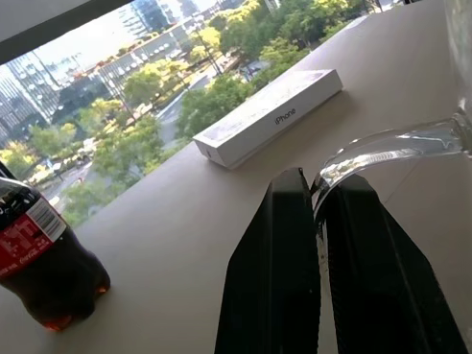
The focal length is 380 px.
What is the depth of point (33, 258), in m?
0.27
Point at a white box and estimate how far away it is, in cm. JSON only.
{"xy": [230, 140], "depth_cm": 41.9}
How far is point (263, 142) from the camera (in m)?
0.43
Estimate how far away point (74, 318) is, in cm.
29.4
